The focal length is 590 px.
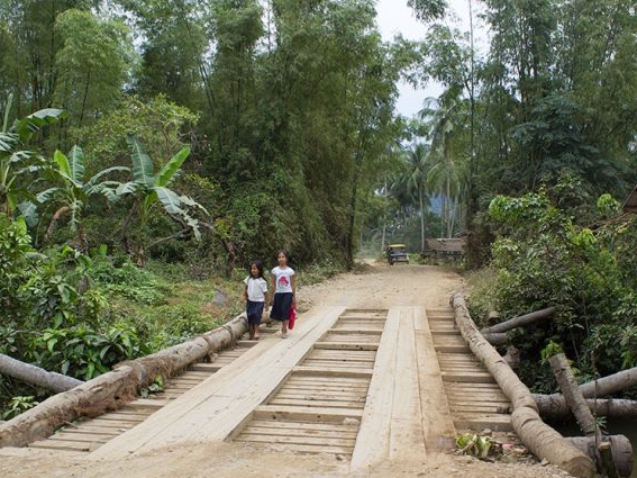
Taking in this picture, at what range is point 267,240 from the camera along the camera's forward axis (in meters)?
13.1

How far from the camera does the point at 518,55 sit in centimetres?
1596

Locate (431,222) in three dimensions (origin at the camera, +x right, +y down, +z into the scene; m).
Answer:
(10.01, -1.50, 51.70)

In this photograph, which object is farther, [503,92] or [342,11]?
[503,92]

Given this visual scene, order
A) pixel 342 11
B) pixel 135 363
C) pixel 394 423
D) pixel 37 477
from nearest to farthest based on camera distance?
pixel 37 477 → pixel 394 423 → pixel 135 363 → pixel 342 11

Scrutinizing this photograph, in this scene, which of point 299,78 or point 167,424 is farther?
point 299,78

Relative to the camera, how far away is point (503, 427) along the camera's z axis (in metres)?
4.04

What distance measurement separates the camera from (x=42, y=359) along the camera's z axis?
5730 mm

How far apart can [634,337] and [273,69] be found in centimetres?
951

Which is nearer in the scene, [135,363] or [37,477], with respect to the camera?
[37,477]

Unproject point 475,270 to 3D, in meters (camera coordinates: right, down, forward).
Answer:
(4.51, 0.90, 16.84)

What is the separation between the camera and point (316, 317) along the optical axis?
8538 millimetres

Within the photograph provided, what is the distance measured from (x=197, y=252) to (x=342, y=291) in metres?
3.15

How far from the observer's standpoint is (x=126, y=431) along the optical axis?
3.97 metres

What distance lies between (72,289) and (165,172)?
4.22 meters

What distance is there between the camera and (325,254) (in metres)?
16.0

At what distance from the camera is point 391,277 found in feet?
52.8

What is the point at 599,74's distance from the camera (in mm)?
14658

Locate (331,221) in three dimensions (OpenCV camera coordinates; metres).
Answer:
(0.40, -0.53, 17.31)

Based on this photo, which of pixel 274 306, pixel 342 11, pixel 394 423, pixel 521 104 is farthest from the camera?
pixel 521 104

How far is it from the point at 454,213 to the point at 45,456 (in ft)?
144

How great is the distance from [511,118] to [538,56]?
183 centimetres

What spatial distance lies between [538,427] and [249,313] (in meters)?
4.06
